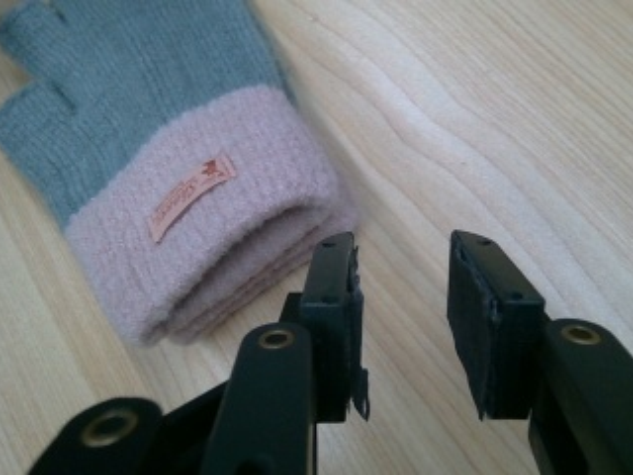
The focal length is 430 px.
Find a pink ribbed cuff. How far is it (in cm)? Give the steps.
Location: (175, 284)
Edges: (95, 293), (311, 139)
Apparent size = √((311 − 95)² + (293 − 139)²) = 265 px
Actual size ≈ 7.7 cm
Distance from the camera = focal length × actual size ÷ apparent size = 430 × 7.7 ÷ 265 = 12.5 cm
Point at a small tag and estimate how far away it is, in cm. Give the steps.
Location: (214, 173)
Edges: (150, 227), (228, 160)
Apparent size = √((228 − 150)² + (227 − 160)²) = 103 px
Actual size ≈ 3.0 cm
Distance from the camera = focal length × actual size ÷ apparent size = 430 × 3.0 ÷ 103 = 12.5 cm
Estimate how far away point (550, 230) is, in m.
0.156
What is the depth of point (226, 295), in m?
0.133
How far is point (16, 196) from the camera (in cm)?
17.2
